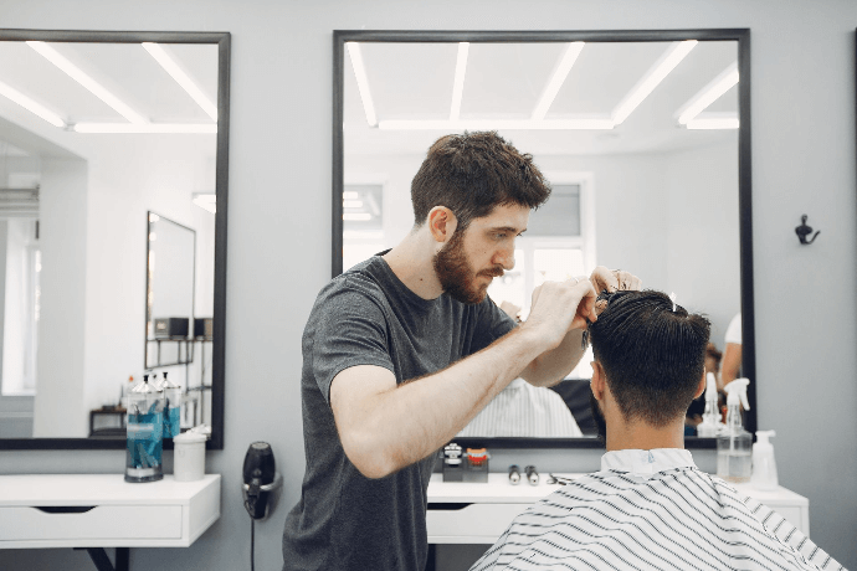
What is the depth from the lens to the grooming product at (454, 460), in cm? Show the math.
Edges: (452, 443), (452, 482)
True span parallel to the image plane ≈ 13.3 cm
Apparent span = 482 − 443 = 39 px
Focal length ≈ 620 px
Depth = focal length × true span ÷ apparent span = 620 × 13.3 ÷ 39 = 211.4 cm
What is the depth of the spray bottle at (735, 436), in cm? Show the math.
Edges: (736, 379), (735, 483)
True span parallel to the image plane ≈ 35.9 cm
Apparent span = √((736 − 735)² + (483 − 379)²) = 104 px
Depth = focal length × true span ÷ apparent span = 620 × 35.9 ÷ 104 = 214.0 cm
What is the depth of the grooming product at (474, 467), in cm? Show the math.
Edges: (476, 448), (476, 482)
True span parallel to the image plane ≈ 11.5 cm
Apparent span = 482 − 448 = 34 px
Depth = focal length × true span ÷ apparent span = 620 × 11.5 ÷ 34 = 209.7 cm
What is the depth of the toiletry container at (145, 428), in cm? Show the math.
Edges: (145, 374), (145, 482)
True span parallel to the image plane ≈ 36.5 cm
Apparent span = 482 − 374 = 108 px
Depth = focal length × true span ÷ apparent span = 620 × 36.5 ÷ 108 = 209.5 cm
